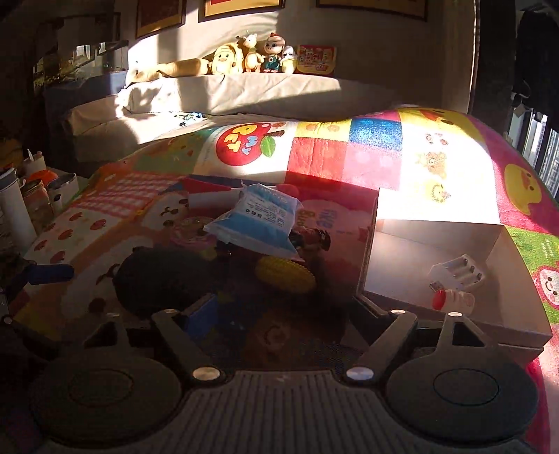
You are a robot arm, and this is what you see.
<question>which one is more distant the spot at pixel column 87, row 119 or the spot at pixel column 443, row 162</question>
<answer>the spot at pixel column 87, row 119</answer>
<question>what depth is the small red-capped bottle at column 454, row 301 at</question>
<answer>approx. 21cm</answer>
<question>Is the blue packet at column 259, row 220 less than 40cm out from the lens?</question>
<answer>yes</answer>
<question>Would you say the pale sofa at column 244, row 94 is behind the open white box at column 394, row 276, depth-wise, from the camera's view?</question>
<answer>yes</answer>
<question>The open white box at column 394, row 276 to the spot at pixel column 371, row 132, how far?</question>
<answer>approx. 28cm</answer>
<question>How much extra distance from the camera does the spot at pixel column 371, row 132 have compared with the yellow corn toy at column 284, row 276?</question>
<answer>approx. 19cm</answer>
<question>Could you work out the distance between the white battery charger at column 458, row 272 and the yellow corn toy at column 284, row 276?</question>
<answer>approx. 22cm</answer>
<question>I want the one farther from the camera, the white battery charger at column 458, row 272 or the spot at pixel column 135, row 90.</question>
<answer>the spot at pixel column 135, row 90</answer>
